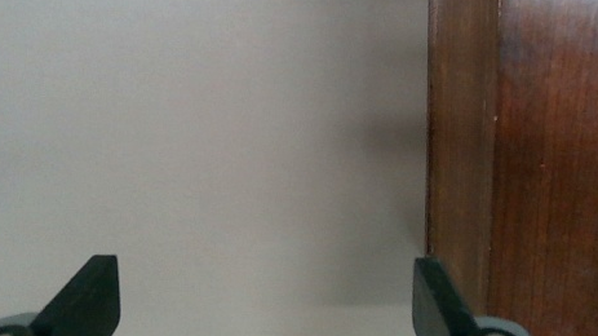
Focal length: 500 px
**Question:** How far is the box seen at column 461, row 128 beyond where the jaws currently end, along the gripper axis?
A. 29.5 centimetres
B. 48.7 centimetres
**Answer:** A

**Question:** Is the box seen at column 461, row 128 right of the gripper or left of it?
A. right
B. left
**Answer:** A

